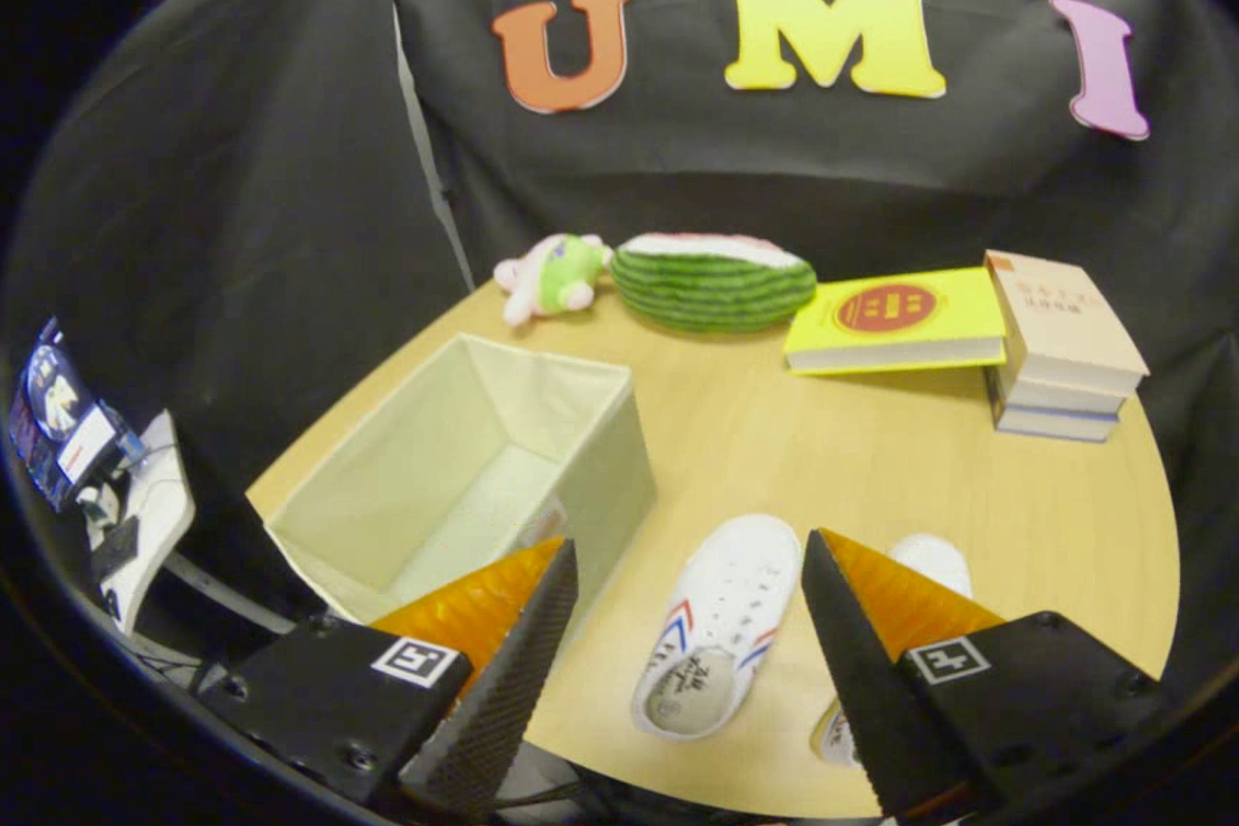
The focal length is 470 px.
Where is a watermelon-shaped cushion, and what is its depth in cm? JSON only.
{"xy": [711, 281], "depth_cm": 58.5}
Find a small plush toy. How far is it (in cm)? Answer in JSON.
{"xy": [550, 274], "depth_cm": 68.4}
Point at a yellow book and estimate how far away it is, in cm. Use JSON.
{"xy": [898, 323], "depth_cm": 52.1}
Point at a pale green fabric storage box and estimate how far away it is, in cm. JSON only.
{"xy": [433, 511], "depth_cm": 41.4}
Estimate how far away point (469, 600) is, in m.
0.097
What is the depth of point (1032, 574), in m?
0.309
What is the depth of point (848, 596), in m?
0.104
